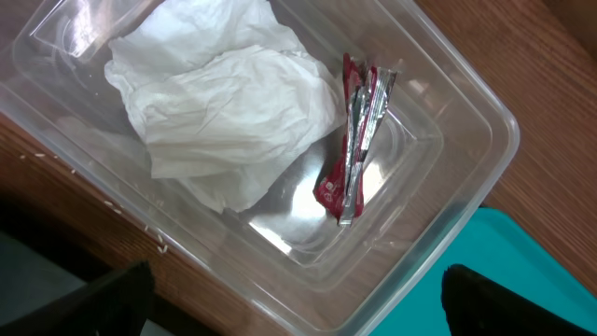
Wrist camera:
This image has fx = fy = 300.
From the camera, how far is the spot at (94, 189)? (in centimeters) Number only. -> 24.8
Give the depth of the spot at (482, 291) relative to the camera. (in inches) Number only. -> 3.0
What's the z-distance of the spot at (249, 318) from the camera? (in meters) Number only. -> 0.275
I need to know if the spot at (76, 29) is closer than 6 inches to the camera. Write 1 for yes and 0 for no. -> 0
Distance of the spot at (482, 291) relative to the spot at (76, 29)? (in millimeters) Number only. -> 308
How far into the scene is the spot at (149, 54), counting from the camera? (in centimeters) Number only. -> 22.8
